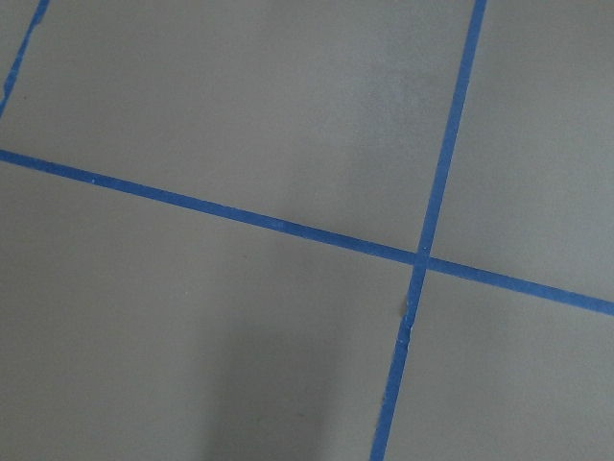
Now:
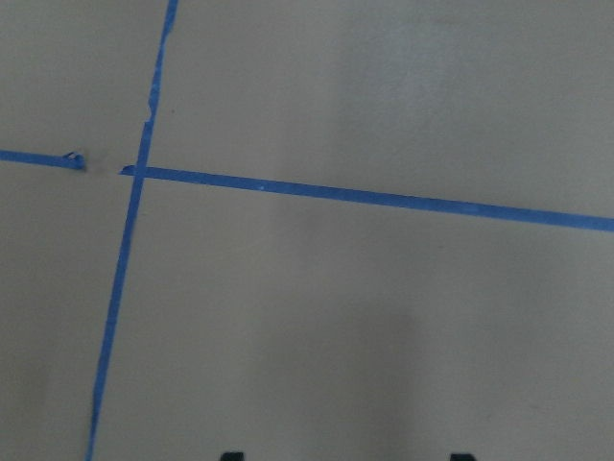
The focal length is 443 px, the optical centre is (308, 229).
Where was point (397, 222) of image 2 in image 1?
[211, 228]
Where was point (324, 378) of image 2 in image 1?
[117, 369]
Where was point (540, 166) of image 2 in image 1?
[344, 194]
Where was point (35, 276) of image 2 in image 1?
out of view
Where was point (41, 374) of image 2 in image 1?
out of view
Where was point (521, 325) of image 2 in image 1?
[303, 336]
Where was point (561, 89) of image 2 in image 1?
[373, 129]
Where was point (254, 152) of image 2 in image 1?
[93, 146]
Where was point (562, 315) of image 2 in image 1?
[341, 332]
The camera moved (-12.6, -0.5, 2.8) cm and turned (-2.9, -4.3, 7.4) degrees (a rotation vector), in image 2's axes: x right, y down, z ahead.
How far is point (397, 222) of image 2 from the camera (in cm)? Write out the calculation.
Same point in image 1: (211, 228)
Lens distortion: small
Corrected for the turn = (211, 228) rotated by (2.9, 4.3, -7.4) degrees = (244, 216)
Disparity in x = 244 - 397 = -153 px
Pixels from centre = 244 - 308 = -64 px
Depth = (focal length * move right - pixels from centre * move ahead) / disparity = (443 * (-12.6) - (-64) * 2.8) / (-153) = (-5581.8 - (-179.2)) / (-153) = -5402.6 / (-153) = 35.3 cm
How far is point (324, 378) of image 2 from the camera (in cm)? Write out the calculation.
Same point in image 1: (117, 369)
Lens distortion: small
Corrected for the turn = (117, 369) rotated by (2.9, 4.3, -7.4) degrees = (175, 362)
Disparity in x = 175 - 324 = -149 px
Pixels from centre = 175 - 308 = -133 px
Depth = (focal length * move right - pixels from centre * move ahead) / disparity = (443 * (-12.6) - (-133) * 2.8) / (-149) = (-5581.8 - (-372.4)) / (-149) = -5209.4 / (-149) = 35.0 cm
